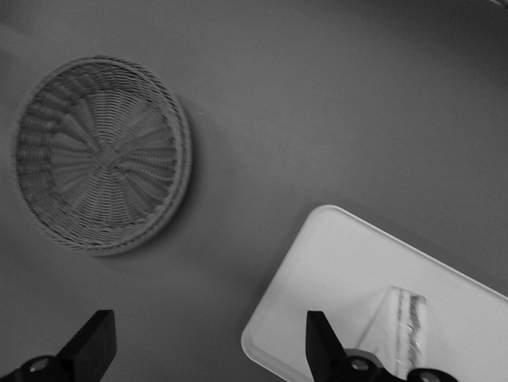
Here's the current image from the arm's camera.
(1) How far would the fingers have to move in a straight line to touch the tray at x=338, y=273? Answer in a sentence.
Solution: The distance separating the tray at x=338, y=273 from the fingertips is 14.3 inches.
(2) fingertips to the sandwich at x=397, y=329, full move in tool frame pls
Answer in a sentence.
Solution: Getting the fingertips onto the sandwich at x=397, y=329 requires moving 9.3 inches to the right, 6.4 inches down and 10.6 inches forward.
